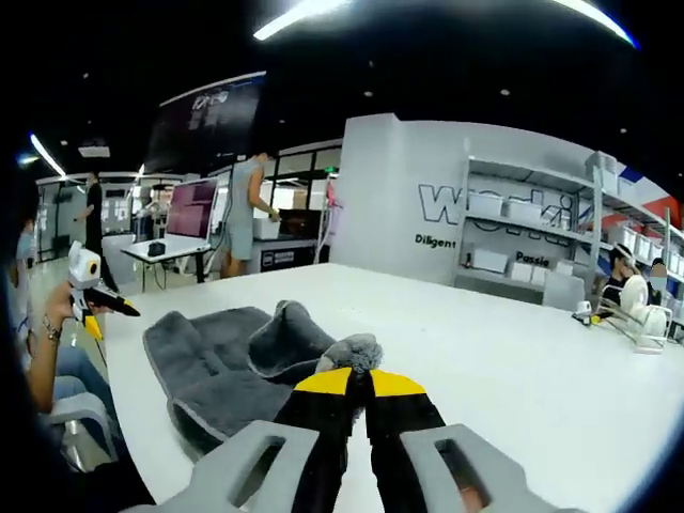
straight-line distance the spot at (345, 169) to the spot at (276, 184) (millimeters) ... 2177
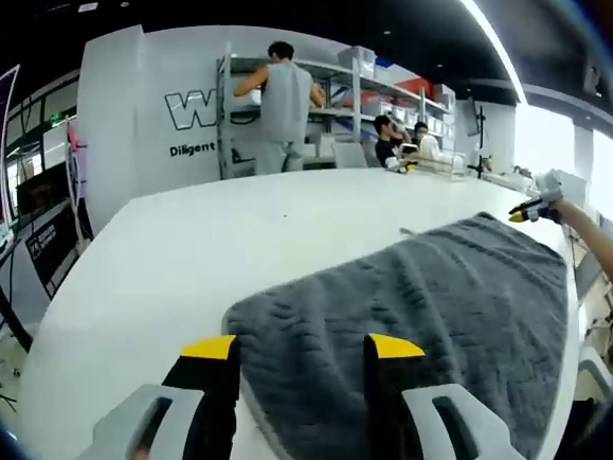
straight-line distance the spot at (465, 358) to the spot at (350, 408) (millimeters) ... 116
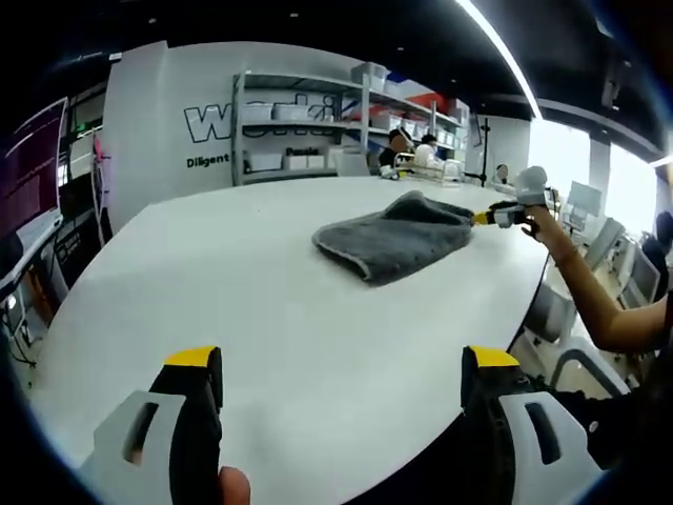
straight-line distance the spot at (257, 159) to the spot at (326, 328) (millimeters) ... 2471
